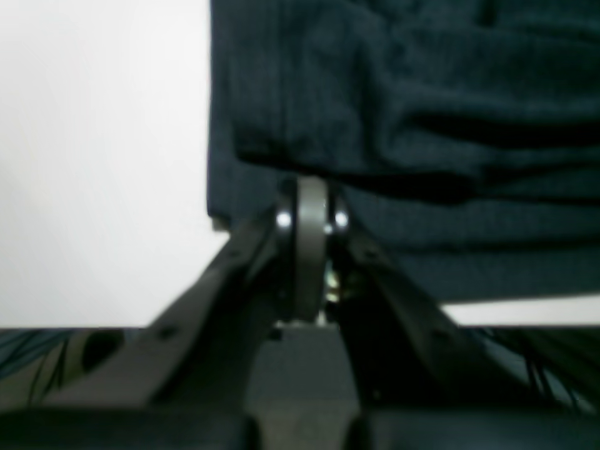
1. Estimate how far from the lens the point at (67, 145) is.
About 17.4 cm.
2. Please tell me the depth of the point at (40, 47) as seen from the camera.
17.2 cm from the camera.
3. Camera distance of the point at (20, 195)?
I'd say 18.0 cm.
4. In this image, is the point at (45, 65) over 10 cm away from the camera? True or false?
True
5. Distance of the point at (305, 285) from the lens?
About 10.0 cm.
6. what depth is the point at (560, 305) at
It's roughly 15.1 cm from the lens.
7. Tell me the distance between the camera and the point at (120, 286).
Roughly 17.7 cm from the viewpoint.
